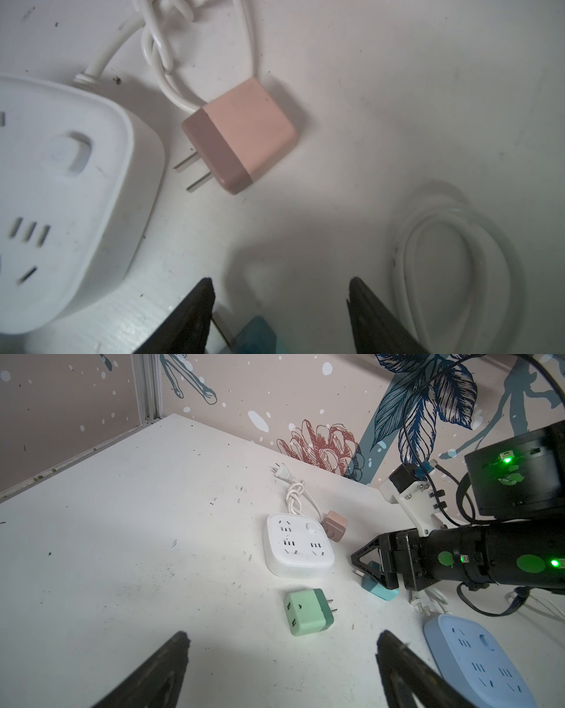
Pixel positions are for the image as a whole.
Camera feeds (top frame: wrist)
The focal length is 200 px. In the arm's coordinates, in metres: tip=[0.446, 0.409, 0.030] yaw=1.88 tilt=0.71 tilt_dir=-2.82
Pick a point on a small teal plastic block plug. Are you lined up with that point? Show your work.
Small teal plastic block plug: at (256, 335)
Where the gripper would land if lowered vertically: (279, 279)
Offset right in the picture ≈ -0.012 m
Offset up in the picture ≈ -0.024 m
Picture right, in the arm's axes = (cos(yaw), sin(yaw)) = (cos(1.88), sin(1.88)) = (-0.304, 0.953)
Picture up, in the arm's axes = (-sin(yaw), cos(yaw)) = (-0.953, -0.304)
Move = offset right * picture right + offset up * picture up = -0.012 * (-0.304, 0.953) + (-0.024) * (-0.953, -0.304) = (0.027, -0.004) m
Target = tip + move = (0.446, 0.409) + (0.027, -0.004) = (0.473, 0.405) m
Length of the move = sqrt(0.027^2 + (-0.004)^2) = 0.027 m
Lined up (within 0.02 m)? 0.027 >= 0.02, so no
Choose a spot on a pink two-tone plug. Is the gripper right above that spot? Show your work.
Pink two-tone plug: at (244, 134)
Where the gripper would land if lowered vertically: (279, 279)
Offset right in the picture ≈ -0.017 m
Offset up in the picture ≈ 0.066 m
Picture right, in the arm's axes = (cos(yaw), sin(yaw)) = (cos(1.88), sin(1.88)) = (-0.304, 0.953)
Picture up, in the arm's axes = (-sin(yaw), cos(yaw)) = (-0.953, -0.304)
Move = offset right * picture right + offset up * picture up = -0.017 * (-0.304, 0.953) + 0.066 * (-0.953, -0.304) = (-0.058, -0.036) m
Target = tip + move = (0.446, 0.409) + (-0.058, -0.036) = (0.388, 0.373) m
Length of the move = sqrt((-0.058)^2 + (-0.036)^2) = 0.068 m
Lined up (within 0.02 m)? 0.068 >= 0.02, so no
